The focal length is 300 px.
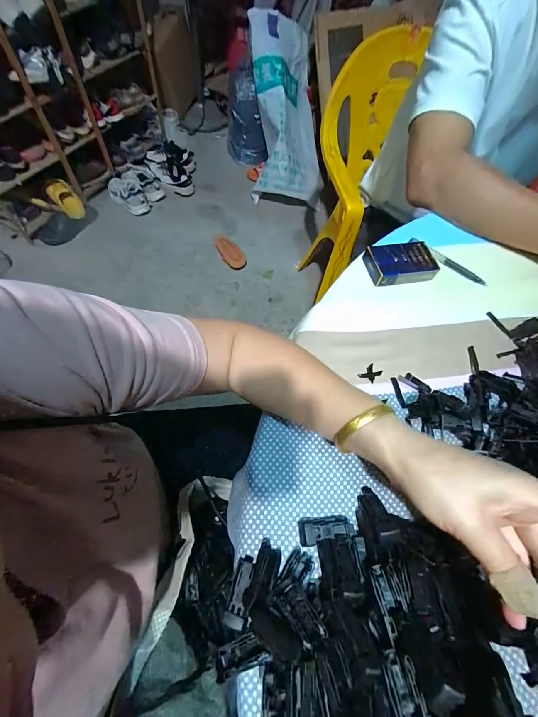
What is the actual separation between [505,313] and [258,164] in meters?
2.039

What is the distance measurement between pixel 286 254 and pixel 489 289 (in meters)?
1.255

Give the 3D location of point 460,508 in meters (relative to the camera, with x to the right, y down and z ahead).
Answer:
(0.112, 0.089, 0.178)

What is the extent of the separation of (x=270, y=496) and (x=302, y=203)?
189.4 centimetres

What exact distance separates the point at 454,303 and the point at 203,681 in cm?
60.4

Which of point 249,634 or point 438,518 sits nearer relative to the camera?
point 438,518

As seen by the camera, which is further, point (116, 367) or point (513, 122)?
point (513, 122)

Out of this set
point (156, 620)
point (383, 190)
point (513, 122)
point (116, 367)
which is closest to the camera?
point (116, 367)

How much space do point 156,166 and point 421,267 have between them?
74.36 inches

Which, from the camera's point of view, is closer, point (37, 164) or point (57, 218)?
point (37, 164)

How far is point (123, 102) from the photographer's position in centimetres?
159.3

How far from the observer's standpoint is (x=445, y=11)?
0.492m

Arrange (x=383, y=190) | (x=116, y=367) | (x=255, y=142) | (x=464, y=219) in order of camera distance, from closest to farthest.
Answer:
(x=116, y=367) < (x=464, y=219) < (x=383, y=190) < (x=255, y=142)

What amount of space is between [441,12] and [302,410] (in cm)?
70.9

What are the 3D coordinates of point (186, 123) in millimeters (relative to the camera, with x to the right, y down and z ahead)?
(-574, -1627, 2093)

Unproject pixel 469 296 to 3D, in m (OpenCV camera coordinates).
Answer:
(0.281, -0.087, 0.424)

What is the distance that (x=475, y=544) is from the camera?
0.175m

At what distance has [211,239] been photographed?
1580 mm

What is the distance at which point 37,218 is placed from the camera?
5.175 ft

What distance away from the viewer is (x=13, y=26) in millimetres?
1161

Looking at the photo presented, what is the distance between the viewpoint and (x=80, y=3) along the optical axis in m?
1.309

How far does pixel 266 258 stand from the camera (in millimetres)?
1557

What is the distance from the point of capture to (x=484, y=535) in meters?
0.173
